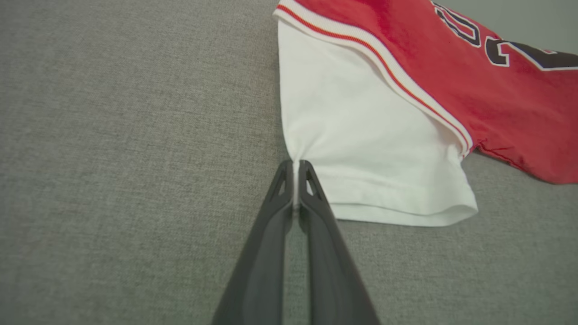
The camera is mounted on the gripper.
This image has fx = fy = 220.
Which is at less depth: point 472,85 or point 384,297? point 384,297
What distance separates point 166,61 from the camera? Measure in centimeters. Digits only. 14.5
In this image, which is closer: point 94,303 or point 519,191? point 94,303
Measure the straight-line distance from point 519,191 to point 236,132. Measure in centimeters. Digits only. 20.7
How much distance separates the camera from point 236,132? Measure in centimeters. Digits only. 13.0
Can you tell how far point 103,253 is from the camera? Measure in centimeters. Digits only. 9.2
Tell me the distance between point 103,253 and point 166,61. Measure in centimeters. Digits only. 11.9
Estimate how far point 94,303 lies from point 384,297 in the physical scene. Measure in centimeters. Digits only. 13.1
